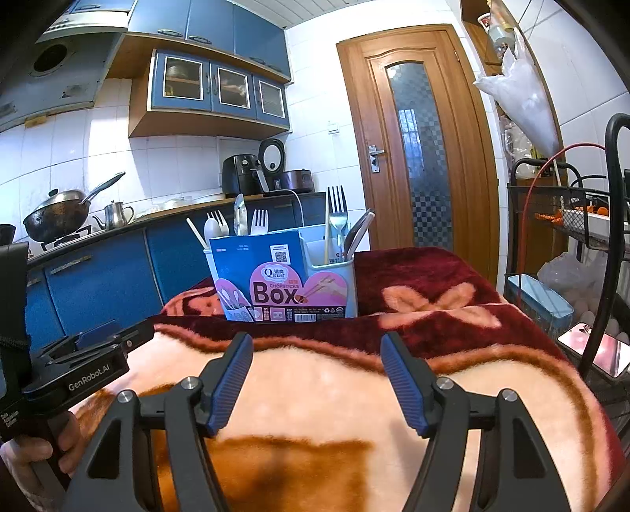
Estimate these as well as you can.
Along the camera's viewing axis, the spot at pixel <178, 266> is 0.76 metres out.
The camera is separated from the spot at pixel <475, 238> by 1.22 metres.
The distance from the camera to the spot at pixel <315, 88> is 1.38 metres.
